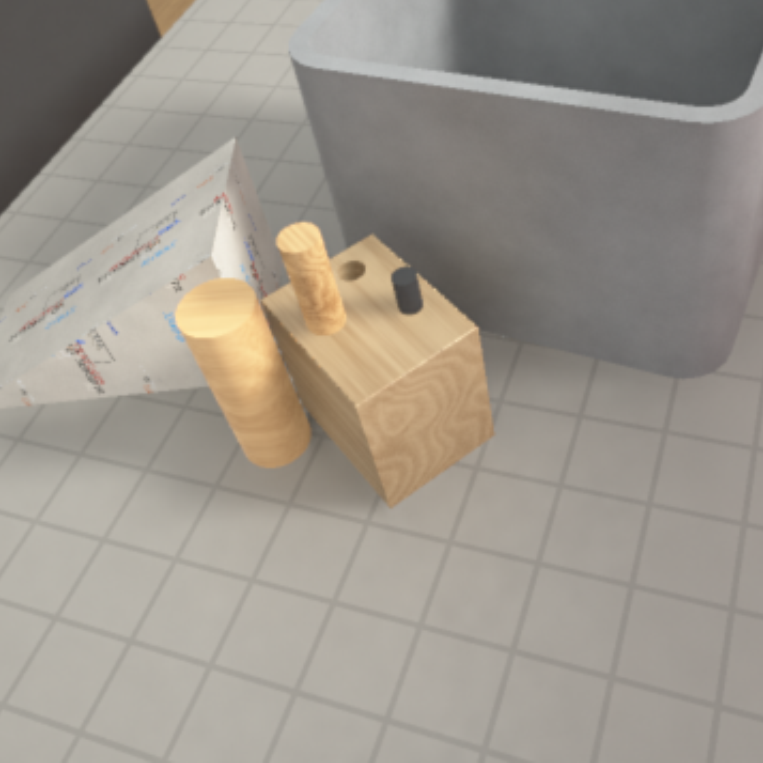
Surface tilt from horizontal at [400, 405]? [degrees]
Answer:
90
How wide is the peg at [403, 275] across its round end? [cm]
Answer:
1
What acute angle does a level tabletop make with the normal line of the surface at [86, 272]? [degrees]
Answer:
62
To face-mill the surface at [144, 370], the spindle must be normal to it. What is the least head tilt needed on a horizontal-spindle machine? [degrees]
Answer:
0
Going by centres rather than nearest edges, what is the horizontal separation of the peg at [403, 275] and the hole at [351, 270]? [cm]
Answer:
3
